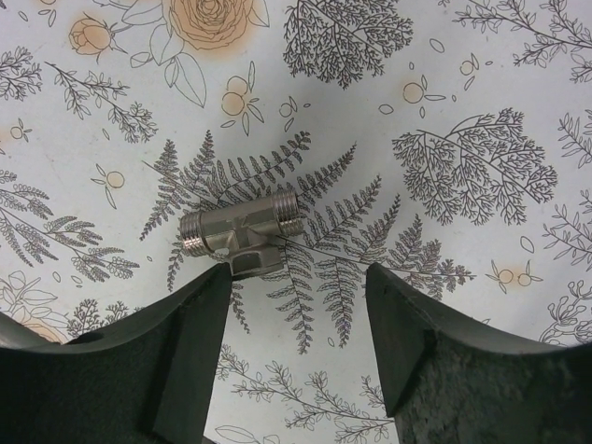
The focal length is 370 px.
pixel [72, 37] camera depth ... 16.7 centimeters
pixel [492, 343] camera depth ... 6.9 centimeters
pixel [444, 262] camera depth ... 17.0 centimeters
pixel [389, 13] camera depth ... 16.0 centimeters
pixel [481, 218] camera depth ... 16.7 centimeters
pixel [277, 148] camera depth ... 16.8 centimeters
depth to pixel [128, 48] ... 16.7 centimeters
